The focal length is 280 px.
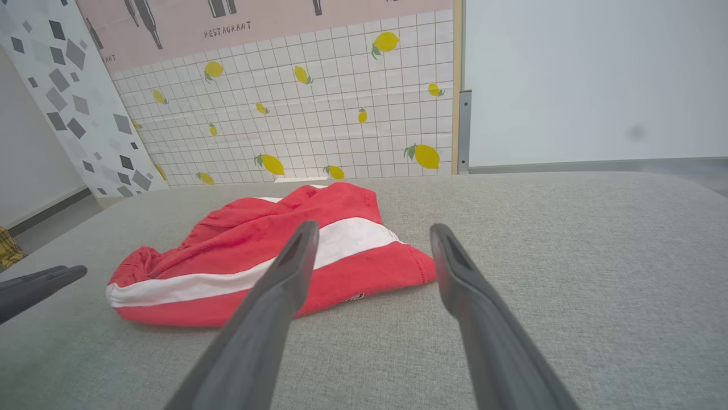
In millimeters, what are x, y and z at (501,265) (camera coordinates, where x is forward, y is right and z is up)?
(266, 130, -58)

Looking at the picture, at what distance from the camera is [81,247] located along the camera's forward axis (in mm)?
420

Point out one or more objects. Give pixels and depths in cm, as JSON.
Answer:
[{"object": "garment", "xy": [227, 240], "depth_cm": 30.2}]

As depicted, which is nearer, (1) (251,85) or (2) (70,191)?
(1) (251,85)

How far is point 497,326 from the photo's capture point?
0.068 meters

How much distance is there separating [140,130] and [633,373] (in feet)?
4.919

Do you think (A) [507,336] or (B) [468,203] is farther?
(B) [468,203]

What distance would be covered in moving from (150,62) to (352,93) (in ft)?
2.419

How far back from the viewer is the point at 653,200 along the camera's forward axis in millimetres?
332

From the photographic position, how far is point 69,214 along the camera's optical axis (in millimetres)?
1495

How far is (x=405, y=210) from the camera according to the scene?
370 mm

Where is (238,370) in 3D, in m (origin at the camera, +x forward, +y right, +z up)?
(0.058, -0.026, -0.035)

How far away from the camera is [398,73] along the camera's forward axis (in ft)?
2.739

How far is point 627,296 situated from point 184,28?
1215 mm

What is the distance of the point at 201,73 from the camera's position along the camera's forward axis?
95.5cm

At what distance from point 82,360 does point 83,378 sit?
22mm

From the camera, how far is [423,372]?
197 mm
